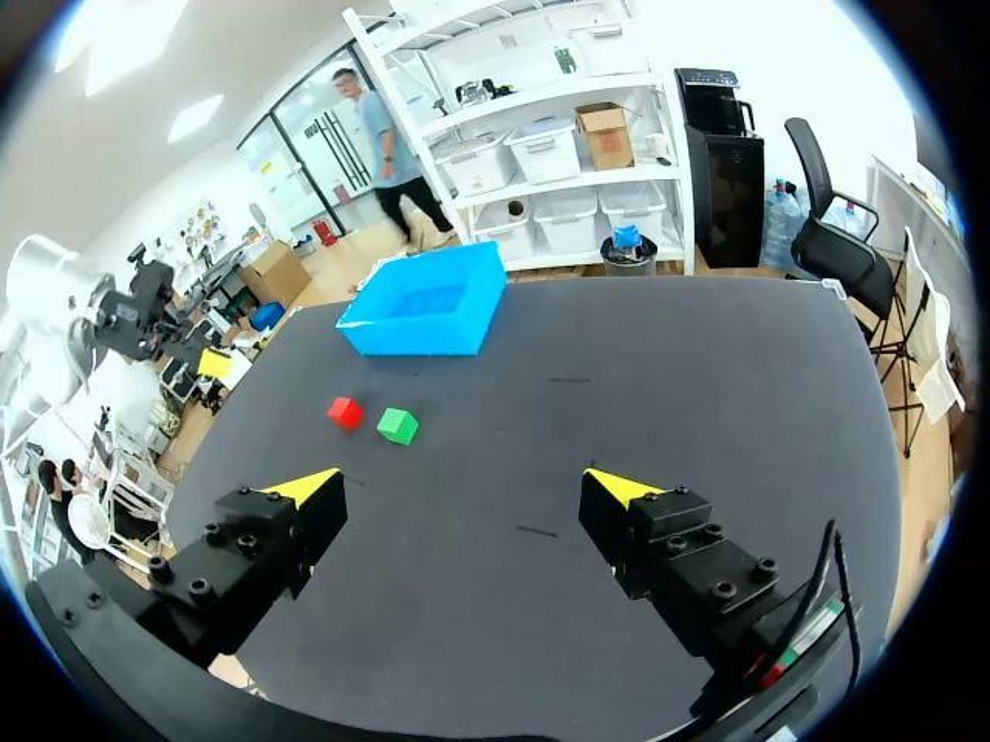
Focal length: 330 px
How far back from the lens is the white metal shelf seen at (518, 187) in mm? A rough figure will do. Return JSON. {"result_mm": 1273}
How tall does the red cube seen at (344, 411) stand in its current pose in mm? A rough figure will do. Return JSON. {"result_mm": 27}
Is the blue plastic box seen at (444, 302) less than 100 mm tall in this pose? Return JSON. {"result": true}
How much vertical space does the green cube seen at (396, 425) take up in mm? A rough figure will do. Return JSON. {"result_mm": 27}
